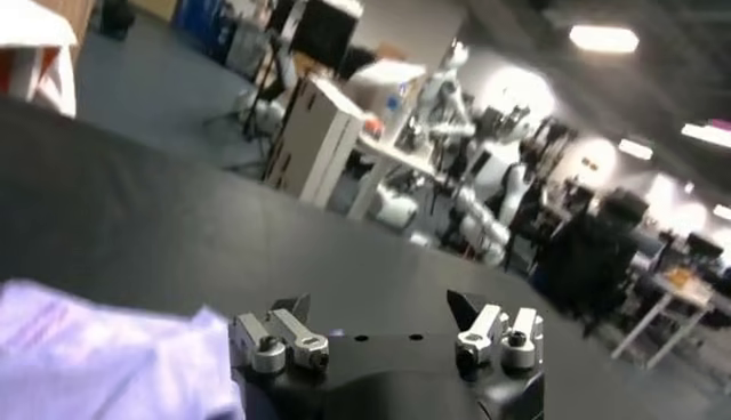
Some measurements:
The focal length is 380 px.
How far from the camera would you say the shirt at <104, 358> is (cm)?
20.8
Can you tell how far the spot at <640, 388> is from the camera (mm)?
2770
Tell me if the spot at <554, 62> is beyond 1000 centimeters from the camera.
no
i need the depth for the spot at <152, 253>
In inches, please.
14.6
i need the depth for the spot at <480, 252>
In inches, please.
88.9
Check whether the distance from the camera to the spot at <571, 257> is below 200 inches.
yes
